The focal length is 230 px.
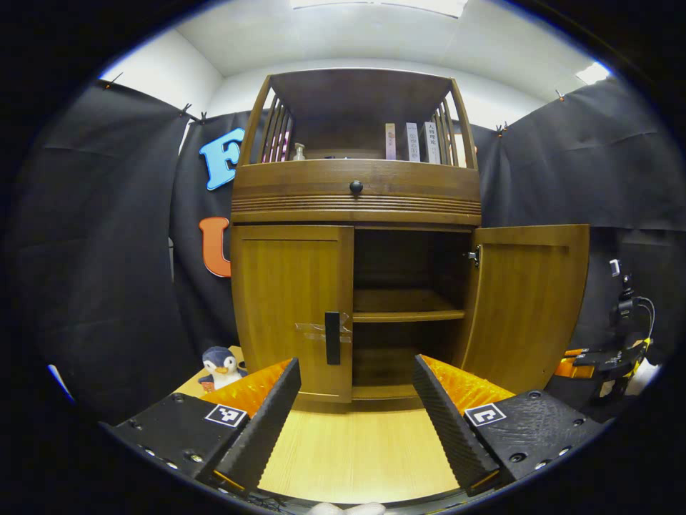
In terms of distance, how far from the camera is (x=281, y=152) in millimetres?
672

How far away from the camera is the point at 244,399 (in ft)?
0.28

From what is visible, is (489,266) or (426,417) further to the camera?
(426,417)

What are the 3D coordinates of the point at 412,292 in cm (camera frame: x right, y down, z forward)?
(20.3, 11.6, 64.0)

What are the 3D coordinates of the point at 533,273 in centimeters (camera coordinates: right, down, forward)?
(28.7, 2.7, 25.8)

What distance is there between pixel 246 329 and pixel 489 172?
1269mm

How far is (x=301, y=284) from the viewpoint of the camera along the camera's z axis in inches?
17.10

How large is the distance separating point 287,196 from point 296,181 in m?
0.04

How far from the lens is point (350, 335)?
439 mm

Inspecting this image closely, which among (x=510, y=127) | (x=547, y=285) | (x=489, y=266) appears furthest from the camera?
(x=510, y=127)

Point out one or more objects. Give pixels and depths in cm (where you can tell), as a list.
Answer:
- toy penguin [221,365]: 46.8 cm
- light wood table [358,450]
- brown wooden shoe cabinet [355,189]: 40.4 cm
- dark vertical handle [332,337]: 43.2 cm
- top shelf [365,159]

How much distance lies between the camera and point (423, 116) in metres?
0.64

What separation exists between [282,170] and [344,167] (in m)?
0.12

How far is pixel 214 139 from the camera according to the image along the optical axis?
84.0 centimetres

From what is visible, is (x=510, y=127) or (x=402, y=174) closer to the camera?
(x=402, y=174)

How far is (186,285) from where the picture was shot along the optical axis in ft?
2.90

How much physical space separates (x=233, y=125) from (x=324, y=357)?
3.778 feet

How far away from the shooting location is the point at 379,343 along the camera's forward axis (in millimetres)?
773
